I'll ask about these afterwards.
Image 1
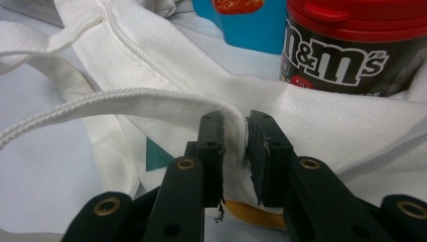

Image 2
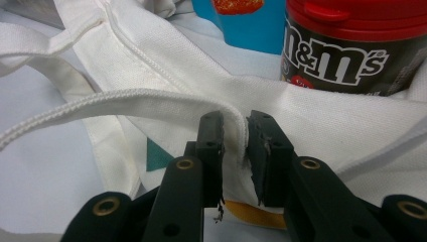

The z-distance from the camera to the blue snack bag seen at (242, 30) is 6.8 in.
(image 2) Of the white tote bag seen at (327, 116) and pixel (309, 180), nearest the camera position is pixel (309, 180).
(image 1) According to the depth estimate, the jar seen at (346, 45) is 3.3 in from the camera.
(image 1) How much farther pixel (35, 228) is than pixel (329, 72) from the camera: 1.1 in.
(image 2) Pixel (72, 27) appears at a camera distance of 5.4 in.
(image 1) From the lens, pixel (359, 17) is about 2.9 in away.
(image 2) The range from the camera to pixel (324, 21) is 3.2 in.
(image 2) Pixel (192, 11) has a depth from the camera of 9.3 in.
